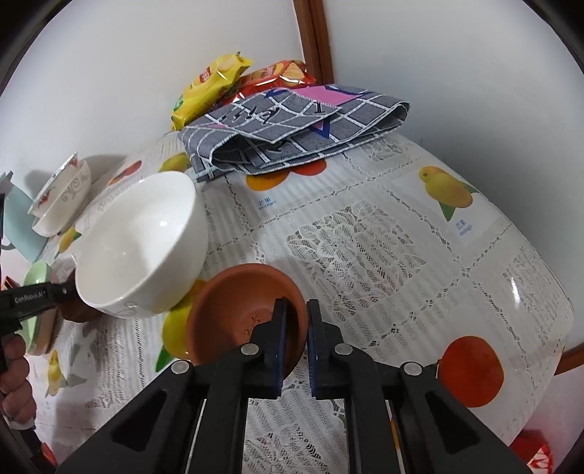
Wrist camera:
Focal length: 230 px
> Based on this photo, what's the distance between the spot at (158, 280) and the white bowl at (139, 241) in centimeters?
approximately 10.1 centimeters
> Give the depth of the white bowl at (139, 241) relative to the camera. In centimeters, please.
approximately 17.3 centimeters
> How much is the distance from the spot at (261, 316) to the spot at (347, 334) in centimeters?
approximately 5.2 centimeters
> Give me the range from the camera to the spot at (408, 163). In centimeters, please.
approximately 20.4 centimeters
